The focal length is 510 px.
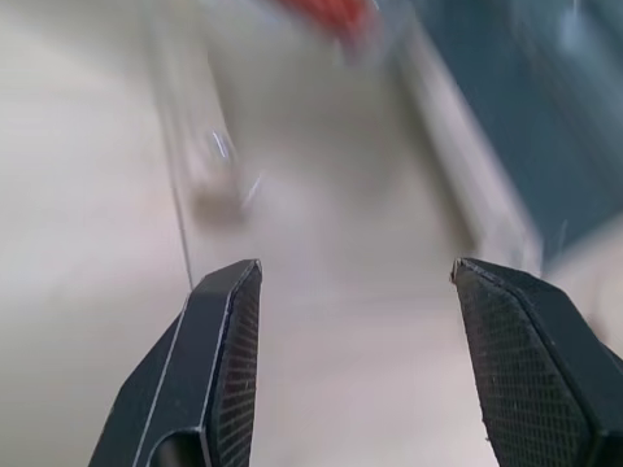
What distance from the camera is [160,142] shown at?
24.0cm

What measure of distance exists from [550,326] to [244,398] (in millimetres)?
45

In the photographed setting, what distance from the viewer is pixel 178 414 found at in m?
0.06

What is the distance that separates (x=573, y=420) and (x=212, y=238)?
6.99 inches

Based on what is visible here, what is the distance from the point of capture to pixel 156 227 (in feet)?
0.70

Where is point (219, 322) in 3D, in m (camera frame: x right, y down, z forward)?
(-0.013, 0.012, 0.071)

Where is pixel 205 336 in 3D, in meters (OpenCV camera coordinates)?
(-0.014, 0.014, 0.069)

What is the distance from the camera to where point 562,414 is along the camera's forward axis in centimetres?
6.3

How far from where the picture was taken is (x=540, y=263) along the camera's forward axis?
0.21 metres

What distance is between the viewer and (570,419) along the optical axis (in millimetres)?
61

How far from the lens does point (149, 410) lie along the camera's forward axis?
60 mm

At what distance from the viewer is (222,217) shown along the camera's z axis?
0.23 meters

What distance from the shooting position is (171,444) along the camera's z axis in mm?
57

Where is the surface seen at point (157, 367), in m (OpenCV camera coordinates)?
(-0.020, 0.018, 0.065)
